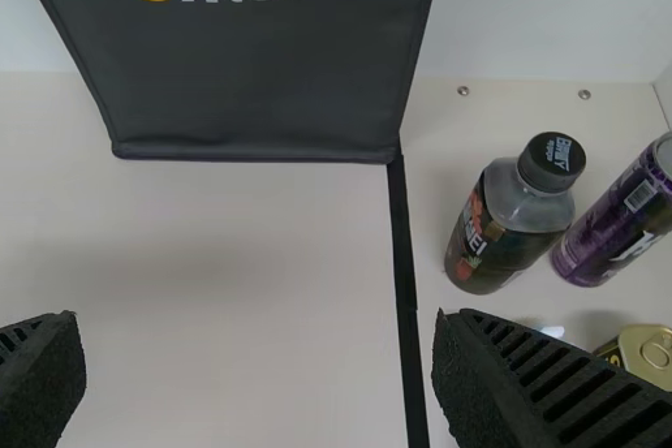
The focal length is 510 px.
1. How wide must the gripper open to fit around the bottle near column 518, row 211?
Around 7.7 cm across.
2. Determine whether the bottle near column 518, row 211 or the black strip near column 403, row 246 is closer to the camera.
It's the bottle.
